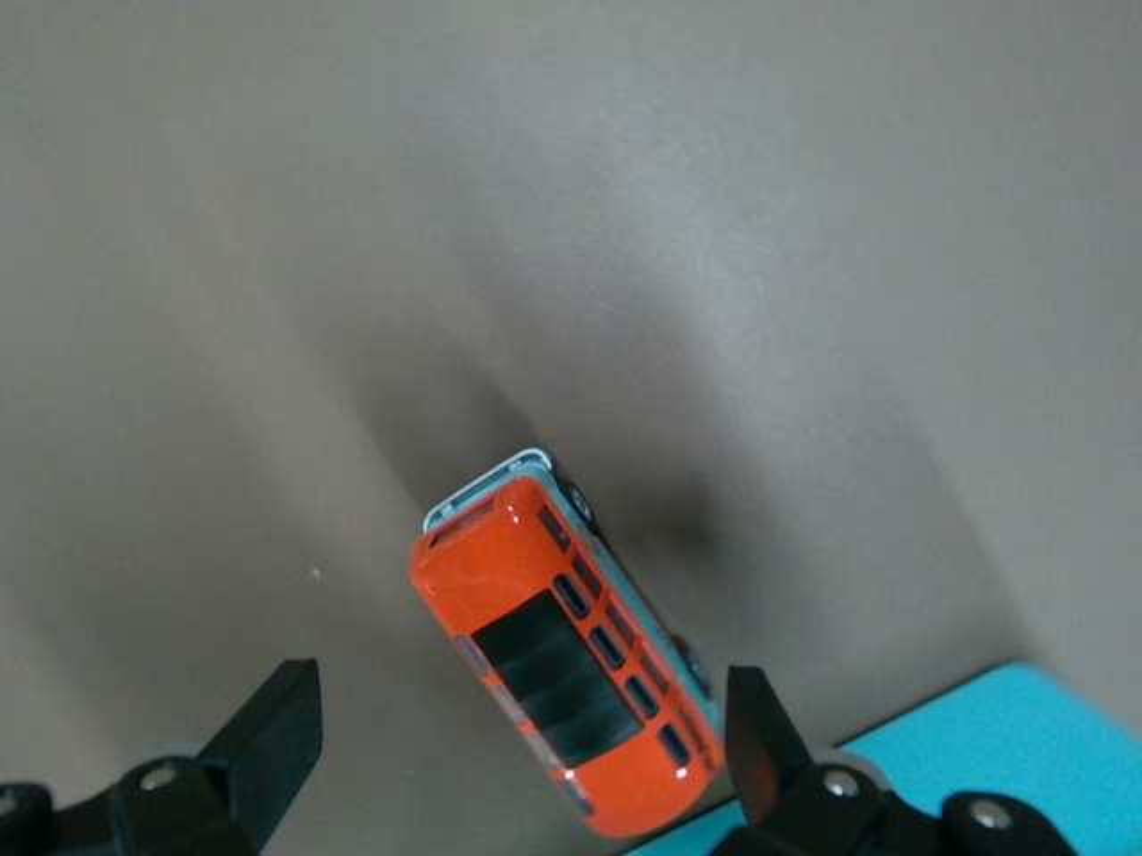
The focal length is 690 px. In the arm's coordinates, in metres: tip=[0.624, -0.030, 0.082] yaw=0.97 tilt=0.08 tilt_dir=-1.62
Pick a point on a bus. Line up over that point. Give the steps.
Bus: at (571, 678)
Spot straight below the gripper: (542, 631)
Error right in the picture ≈ 0.007 m
Error up in the picture ≈ -0.014 m
Picture right, in the arm's axes = (cos(yaw), sin(yaw)) = (cos(0.97), sin(0.97)) = (0.565, 0.825)
Picture up, in the arm's axes = (-sin(yaw), cos(yaw)) = (-0.825, 0.565)
Move = error right × picture right + error up × picture up = 0.007 × (0.565, 0.825) + (-0.014) × (-0.825, 0.565) = (0.016, -0.002) m
Target = tip + move = (0.624, -0.030) + (0.016, -0.002) = (0.640, -0.032) m
Distance to move = √(0.016² + (-0.002)²) = 0.016 m
Lined up to begin with (within 0.02 m)? 0.016 < 0.02, so yes
